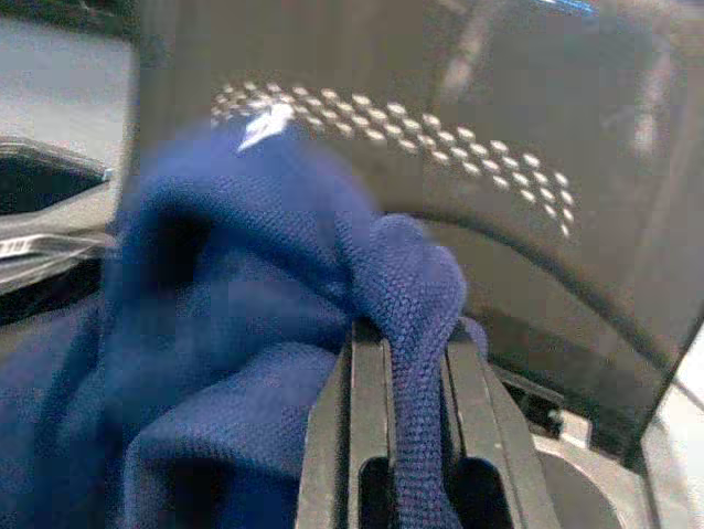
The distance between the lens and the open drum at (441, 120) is 29.4 cm.
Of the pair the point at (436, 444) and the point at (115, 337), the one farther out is the point at (115, 337).
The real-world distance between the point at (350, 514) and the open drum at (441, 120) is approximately 27.3 cm.
